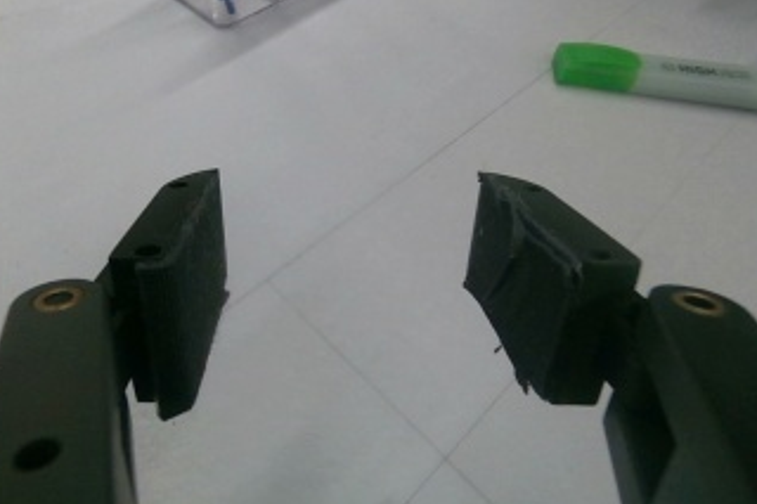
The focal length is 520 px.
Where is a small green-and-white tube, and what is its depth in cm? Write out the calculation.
Position in the image: (594, 65)
Endpoints: (668, 99), (674, 56)
Apparent size = √((674 - 668)² + (99 - 56)²) = 43 px
Physical size ≈ 2.3 cm
Depth = focal length × physical size / apparent size = 520 × 2.3 / 43 = 27.8 cm
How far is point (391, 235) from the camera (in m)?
0.221
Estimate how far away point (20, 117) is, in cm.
24.8
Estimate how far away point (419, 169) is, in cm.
24.3
